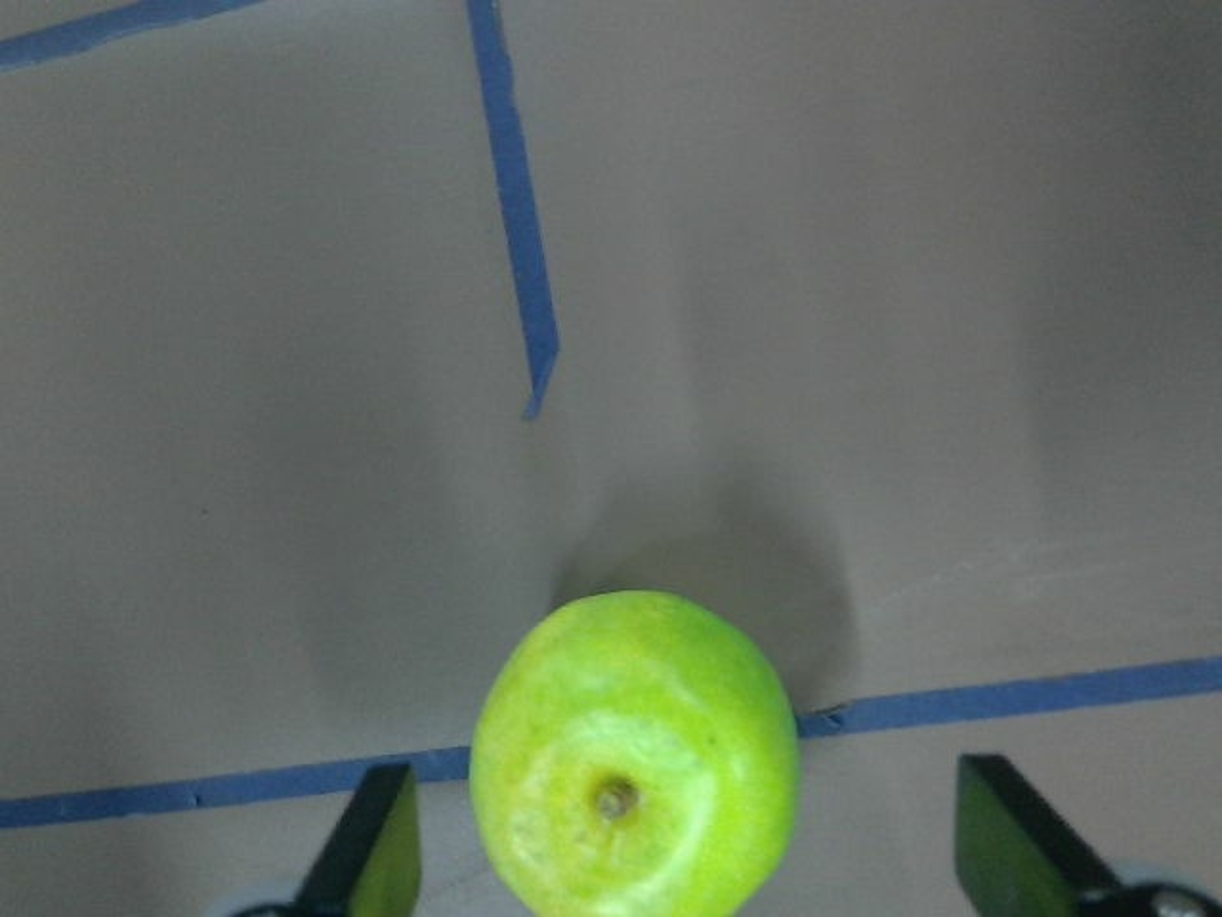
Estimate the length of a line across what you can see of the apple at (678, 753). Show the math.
Real size ~ 7.6 cm
Edges: (472, 753), (797, 753)
Size in pixels = 797 - 472 = 325 px
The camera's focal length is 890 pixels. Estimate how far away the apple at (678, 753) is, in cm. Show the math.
Distance = focal length * real size / size in pixels = 890 * 7.6 / 325 = 20.8 cm
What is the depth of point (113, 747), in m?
0.28
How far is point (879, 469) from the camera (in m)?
0.24
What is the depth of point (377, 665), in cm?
26.7
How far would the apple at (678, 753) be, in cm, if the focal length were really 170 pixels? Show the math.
Distance = focal length * real size / size in pixels = 170 * 7.6 / 325 = 4.0 cm
